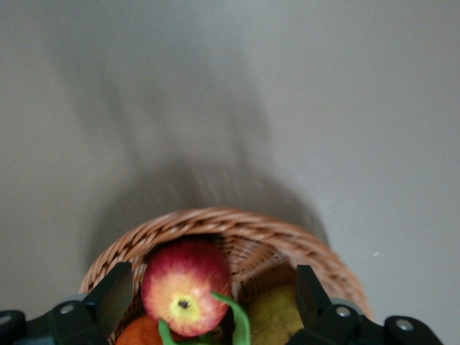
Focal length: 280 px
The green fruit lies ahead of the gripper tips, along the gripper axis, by 5 cm.
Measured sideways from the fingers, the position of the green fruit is 4 cm to the right.
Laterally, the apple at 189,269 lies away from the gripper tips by 2 cm to the left.
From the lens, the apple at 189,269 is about 19 cm away.
